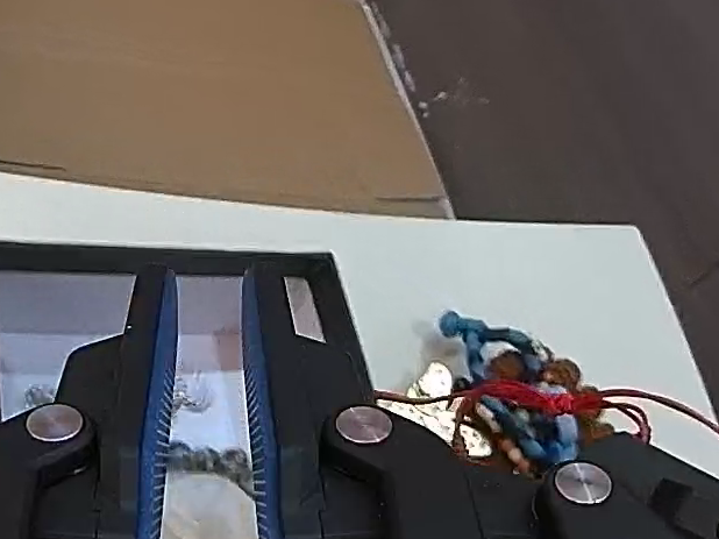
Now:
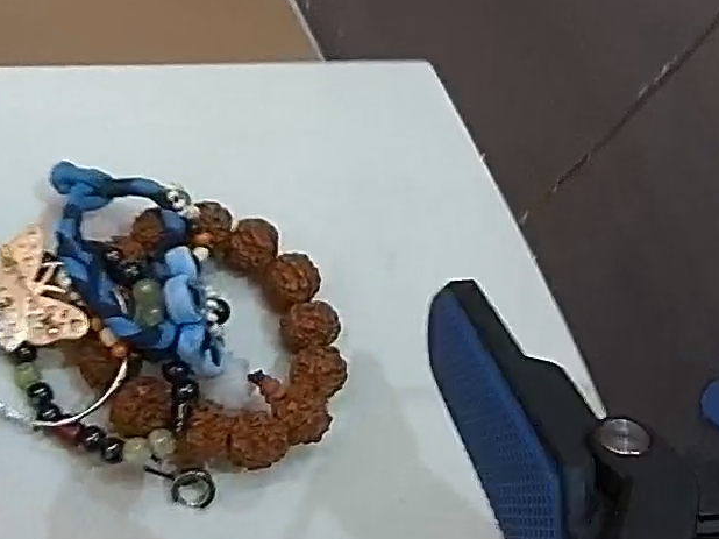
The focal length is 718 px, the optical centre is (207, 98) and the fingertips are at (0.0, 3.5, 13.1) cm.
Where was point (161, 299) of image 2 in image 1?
[554, 428]
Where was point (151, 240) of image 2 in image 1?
[513, 377]
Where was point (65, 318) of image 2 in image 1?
[475, 440]
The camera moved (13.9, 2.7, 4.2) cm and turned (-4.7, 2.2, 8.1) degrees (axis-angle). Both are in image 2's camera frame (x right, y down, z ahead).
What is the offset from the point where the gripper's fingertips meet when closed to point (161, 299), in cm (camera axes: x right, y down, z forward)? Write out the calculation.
Match in image 1: (554, 428)
Lens distortion: too large to triangulate
Estimated depth: about 18.5 cm
Right of the camera = (x - centre x) * depth / focal length = (161 - 207) * 18.5 / 718 = -1.2 cm
Down from the camera = (y - centre y) * depth / focal length = (299 - 98) * 18.5 / 718 = 5.2 cm
Offset = (right, down, depth) - fingertips = (-1.2, 5.2, 18.5) - (0.0, 3.5, 13.1) = (-1.2, 1.7, 5.4) cm
Would the fingertips close on that exact spot? no
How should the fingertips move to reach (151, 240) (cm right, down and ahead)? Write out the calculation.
Match in image 1: (513, 377)
Lens distortion: too large to triangulate
Estimated depth: about 21.6 cm
Right of the camera = (x - centre x) * depth / focal length = (151 - 207) * 21.6 / 718 = -1.7 cm
Down from the camera = (y - centre y) * depth / focal length = (240 - 98) * 21.6 / 718 = 4.3 cm
Offset = (right, down, depth) - fingertips = (-1.7, 4.3, 21.6) - (0.0, 3.5, 13.1) = (-1.7, 0.8, 8.5) cm
Would the fingertips close on that exact spot? no
